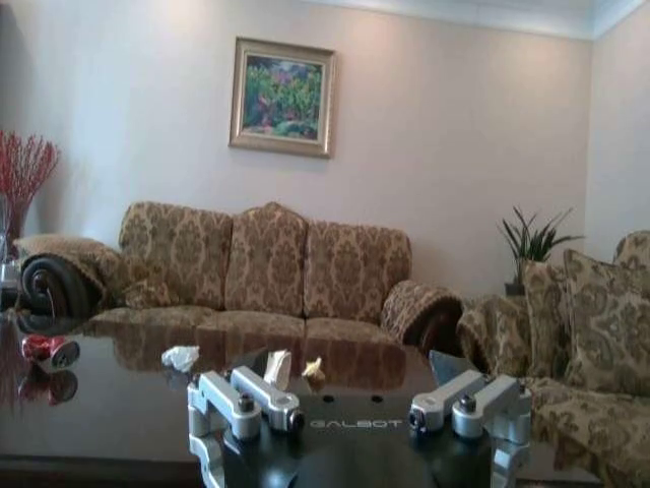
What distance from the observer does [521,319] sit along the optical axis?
1406 millimetres

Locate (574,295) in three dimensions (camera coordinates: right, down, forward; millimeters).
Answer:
(932, 133, 1244)

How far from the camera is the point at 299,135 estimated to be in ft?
8.54

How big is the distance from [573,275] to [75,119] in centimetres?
325.2

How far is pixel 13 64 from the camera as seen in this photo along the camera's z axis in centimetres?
249.2

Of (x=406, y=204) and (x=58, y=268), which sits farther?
(x=406, y=204)

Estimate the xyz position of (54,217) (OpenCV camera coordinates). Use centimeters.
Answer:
(-208.5, -17.9, 247.8)

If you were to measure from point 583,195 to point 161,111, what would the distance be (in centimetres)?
343.6

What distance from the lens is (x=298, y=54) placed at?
2591 millimetres

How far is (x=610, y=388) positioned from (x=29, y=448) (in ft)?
5.14

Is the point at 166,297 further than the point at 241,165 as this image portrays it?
No

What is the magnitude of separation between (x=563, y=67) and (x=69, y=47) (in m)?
3.96

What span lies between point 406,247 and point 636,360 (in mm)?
1323

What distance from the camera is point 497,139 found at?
2.69m

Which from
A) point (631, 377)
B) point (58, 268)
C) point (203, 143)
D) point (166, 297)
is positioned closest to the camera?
point (631, 377)

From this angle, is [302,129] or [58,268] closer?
[58,268]

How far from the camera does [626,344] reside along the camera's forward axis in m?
1.15

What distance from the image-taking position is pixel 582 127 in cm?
272.8

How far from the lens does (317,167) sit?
8.547 feet

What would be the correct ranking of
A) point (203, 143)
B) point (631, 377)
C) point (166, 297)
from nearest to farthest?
point (631, 377) → point (166, 297) → point (203, 143)

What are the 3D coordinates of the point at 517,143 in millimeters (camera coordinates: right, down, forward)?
(1546, -645, 2694)

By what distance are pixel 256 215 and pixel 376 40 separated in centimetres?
144.2

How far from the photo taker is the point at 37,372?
71.1 cm
